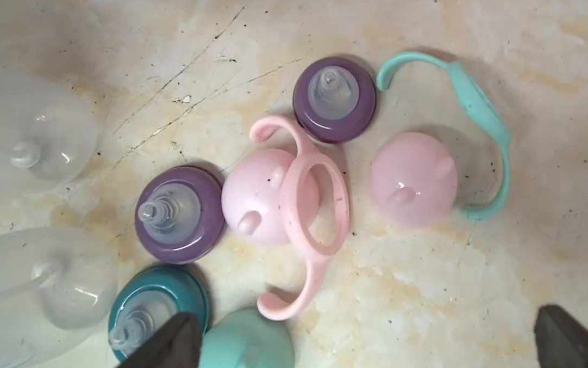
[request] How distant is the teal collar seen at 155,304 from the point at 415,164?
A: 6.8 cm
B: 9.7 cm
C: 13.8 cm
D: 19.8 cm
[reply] D
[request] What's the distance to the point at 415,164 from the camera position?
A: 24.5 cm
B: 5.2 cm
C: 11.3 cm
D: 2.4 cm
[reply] A
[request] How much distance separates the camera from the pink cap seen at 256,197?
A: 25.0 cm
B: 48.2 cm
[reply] A
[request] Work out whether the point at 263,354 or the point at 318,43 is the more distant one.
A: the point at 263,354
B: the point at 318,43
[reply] B
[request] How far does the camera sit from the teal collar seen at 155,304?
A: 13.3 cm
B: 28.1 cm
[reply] B
